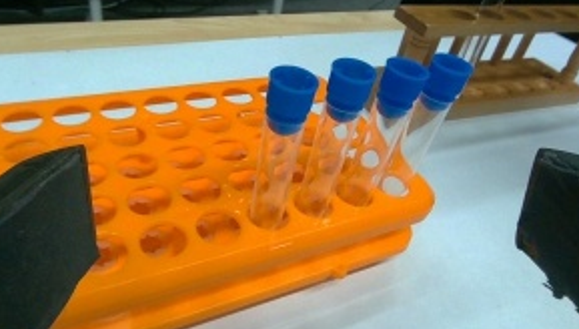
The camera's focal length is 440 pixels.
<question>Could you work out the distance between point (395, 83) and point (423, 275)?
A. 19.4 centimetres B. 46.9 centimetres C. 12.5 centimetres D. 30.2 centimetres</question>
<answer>C</answer>
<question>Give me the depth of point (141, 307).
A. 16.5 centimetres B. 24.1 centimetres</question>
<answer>A</answer>
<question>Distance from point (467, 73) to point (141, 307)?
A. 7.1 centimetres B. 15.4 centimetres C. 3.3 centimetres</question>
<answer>B</answer>
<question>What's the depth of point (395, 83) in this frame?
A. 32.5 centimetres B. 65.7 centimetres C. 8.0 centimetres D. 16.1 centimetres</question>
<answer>D</answer>
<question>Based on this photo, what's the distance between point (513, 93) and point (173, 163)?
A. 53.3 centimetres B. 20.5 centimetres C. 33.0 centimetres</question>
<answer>C</answer>
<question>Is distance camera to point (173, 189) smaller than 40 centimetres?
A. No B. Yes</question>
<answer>B</answer>
